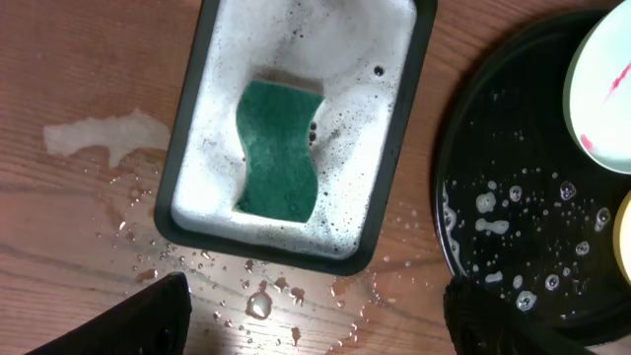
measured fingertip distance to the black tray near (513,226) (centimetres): 32.2
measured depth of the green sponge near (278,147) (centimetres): 27.1
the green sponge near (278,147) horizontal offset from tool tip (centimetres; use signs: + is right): -3.3
